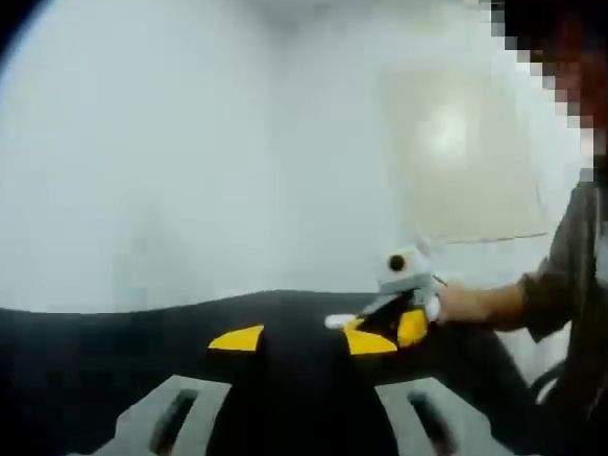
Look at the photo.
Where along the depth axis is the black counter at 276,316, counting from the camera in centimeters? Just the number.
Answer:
45.3
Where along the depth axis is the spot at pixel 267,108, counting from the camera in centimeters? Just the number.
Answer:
87.6
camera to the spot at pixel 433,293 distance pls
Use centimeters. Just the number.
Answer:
22.7
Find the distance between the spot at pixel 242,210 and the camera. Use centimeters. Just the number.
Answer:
74.9
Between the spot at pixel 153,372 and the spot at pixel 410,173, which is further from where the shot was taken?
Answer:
spot at pixel 410,173
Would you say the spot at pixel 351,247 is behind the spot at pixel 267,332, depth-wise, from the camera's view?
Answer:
Yep.
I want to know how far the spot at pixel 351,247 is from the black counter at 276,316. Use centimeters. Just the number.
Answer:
41.0
